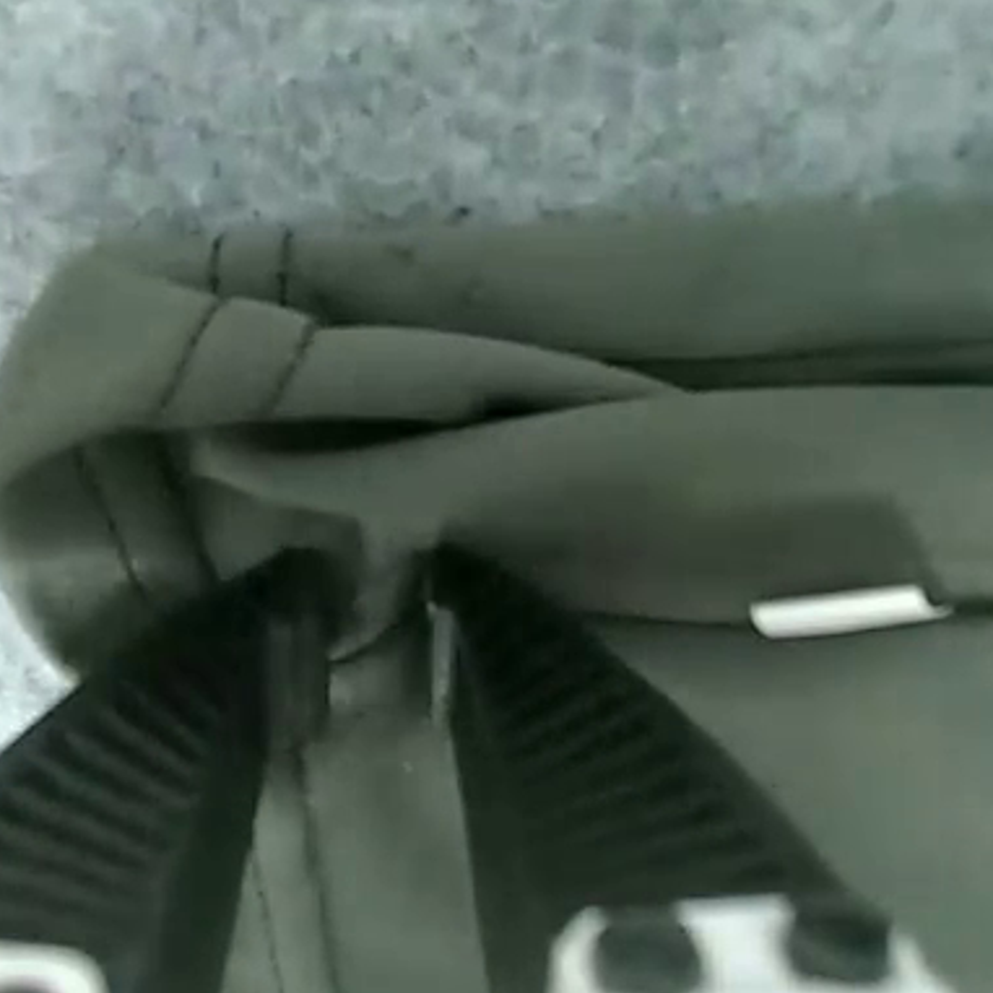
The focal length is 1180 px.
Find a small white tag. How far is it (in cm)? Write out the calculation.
Location: (846, 612)
Opposite edges: (753, 622), (931, 602)
Apparent size = sqrt((931 - 753)**2 + (622 - 602)**2) = 179 px
Real size ~ 1.8 cm
Depth = focal length * real size / apparent size = 1180 * 1.8 / 179 = 11.9 cm
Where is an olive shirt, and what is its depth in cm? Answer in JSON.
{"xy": [658, 474], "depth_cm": 11.8}
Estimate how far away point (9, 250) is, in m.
0.123
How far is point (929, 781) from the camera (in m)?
0.130
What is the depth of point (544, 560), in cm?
12.7
